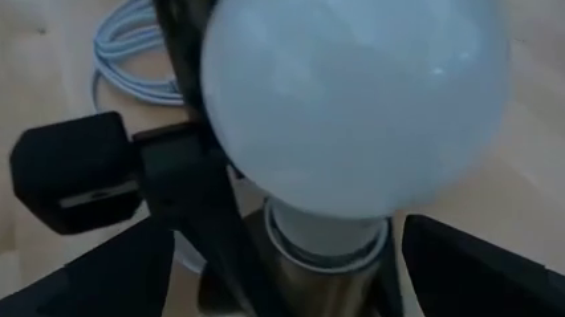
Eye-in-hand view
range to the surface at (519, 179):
24.4cm.
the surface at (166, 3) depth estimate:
18.2cm.
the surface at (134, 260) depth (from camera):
8.0cm.
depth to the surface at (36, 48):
33.2cm.
